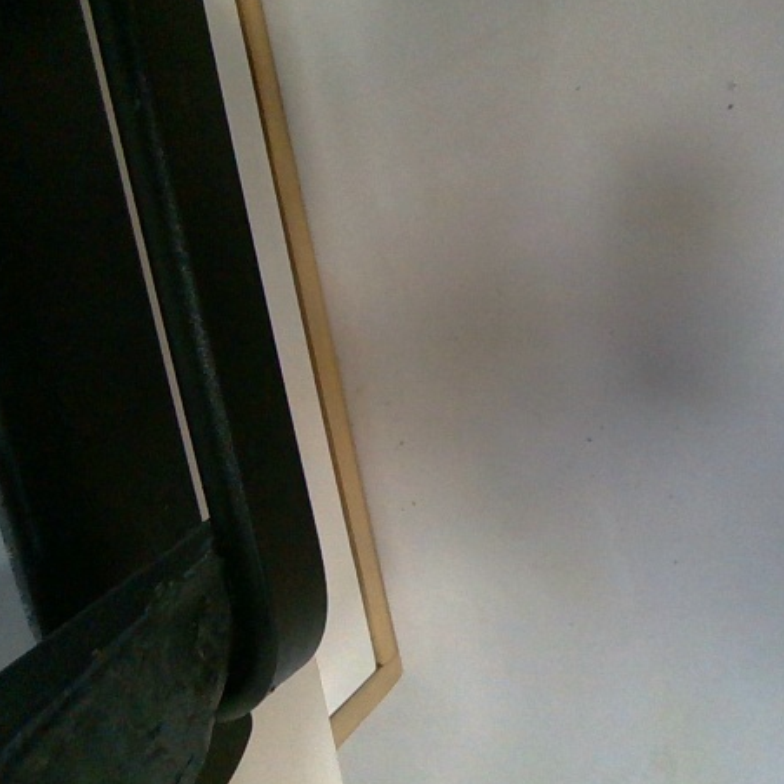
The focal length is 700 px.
Please report the left/right offset of the thin light-wood strip from the gripper.
I'd say 7.8 cm to the left.
Along the gripper's pointing direction, how far is the fingertip plane from the thin light-wood strip?
19.3 cm along the approach axis.
